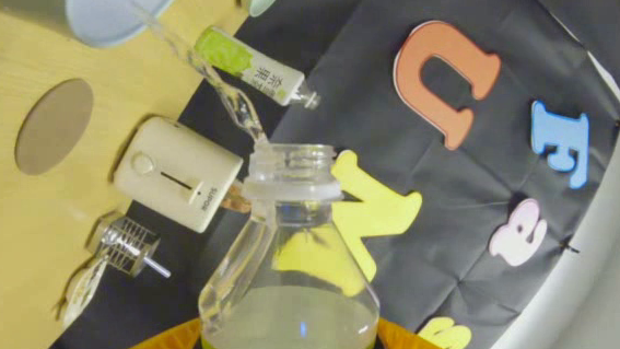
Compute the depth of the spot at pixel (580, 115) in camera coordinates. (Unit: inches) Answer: Around 36.7 inches.
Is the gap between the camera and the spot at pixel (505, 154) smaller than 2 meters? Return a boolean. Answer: True
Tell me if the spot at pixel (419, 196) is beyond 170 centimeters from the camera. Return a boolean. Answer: False
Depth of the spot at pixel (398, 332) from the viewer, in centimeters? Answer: Around 11.8 centimeters.
